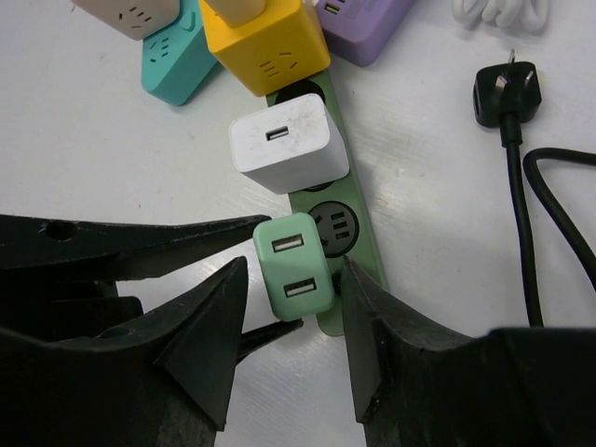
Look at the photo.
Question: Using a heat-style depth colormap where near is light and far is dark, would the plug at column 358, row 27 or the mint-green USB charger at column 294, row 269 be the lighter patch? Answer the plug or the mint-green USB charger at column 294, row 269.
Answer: the mint-green USB charger

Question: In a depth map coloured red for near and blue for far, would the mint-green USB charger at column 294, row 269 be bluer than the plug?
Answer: no

